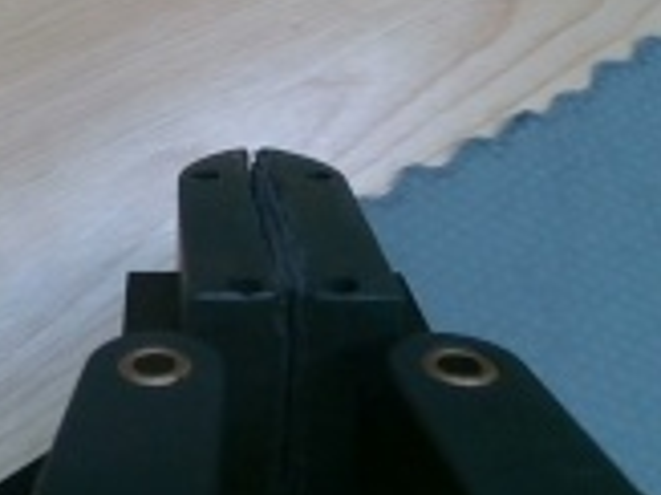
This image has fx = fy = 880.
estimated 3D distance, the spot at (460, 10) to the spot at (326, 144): 5cm.
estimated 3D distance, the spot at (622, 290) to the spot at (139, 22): 11cm.
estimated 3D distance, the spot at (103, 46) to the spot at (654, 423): 12cm.
